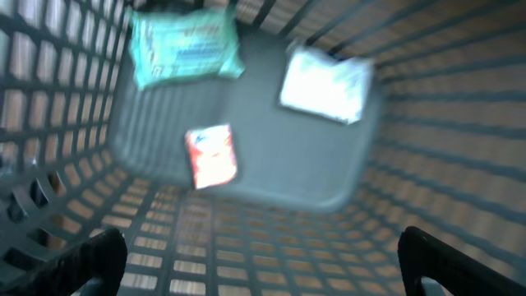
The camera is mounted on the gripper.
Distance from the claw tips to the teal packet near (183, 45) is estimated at 26.9 cm.
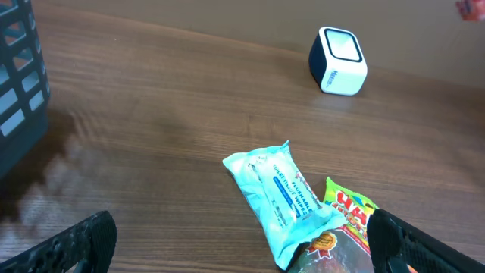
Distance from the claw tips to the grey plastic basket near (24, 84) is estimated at 24.2 cm.
